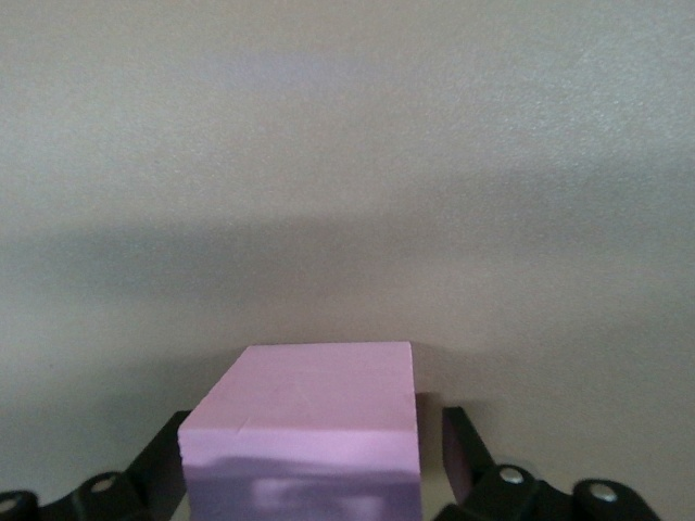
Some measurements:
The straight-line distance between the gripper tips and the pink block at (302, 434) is 6.2 cm.
